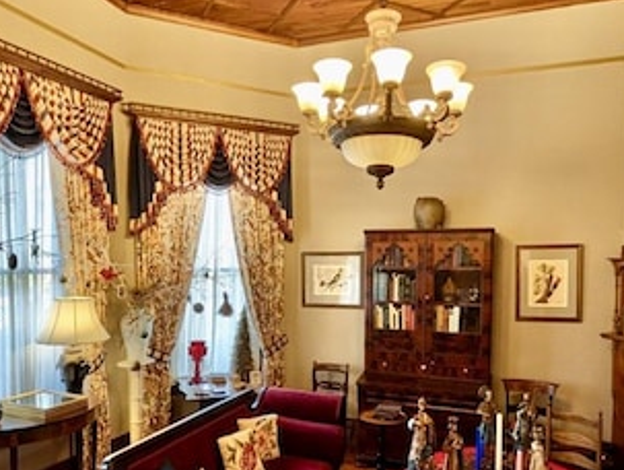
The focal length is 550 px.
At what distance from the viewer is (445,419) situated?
15.2 ft

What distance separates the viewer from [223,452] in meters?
3.32

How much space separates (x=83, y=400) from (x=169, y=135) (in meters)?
2.29

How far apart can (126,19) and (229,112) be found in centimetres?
111

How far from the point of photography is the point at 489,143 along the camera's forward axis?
5.01 meters

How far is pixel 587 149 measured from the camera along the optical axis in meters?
4.70

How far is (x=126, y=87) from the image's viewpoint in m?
4.80

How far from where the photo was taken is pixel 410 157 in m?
2.71

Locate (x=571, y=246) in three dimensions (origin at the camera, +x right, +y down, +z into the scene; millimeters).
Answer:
(2203, 120, 4671)

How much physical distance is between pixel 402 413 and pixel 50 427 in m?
2.64

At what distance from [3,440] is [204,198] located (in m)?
2.57

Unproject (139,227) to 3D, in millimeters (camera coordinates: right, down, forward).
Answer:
(-1413, -32, 4580)

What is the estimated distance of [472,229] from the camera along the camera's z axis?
4.80 meters

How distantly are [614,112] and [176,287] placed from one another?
3.95m

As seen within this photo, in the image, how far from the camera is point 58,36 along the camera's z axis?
419 cm

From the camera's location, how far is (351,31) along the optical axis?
5.36 metres

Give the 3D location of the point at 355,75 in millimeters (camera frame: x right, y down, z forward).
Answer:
(408, -1448, 5322)

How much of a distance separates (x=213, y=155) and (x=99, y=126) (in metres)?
1.02
